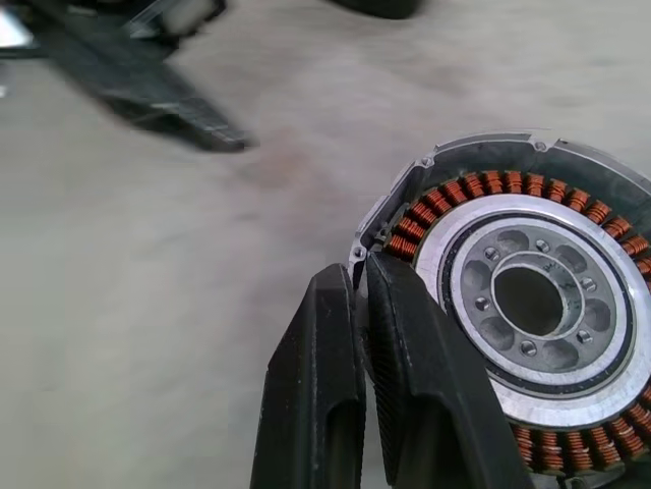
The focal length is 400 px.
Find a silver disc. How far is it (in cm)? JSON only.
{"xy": [529, 307], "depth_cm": 9.8}
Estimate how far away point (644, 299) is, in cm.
9.5
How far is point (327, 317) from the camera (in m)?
0.069
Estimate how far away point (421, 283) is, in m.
0.080
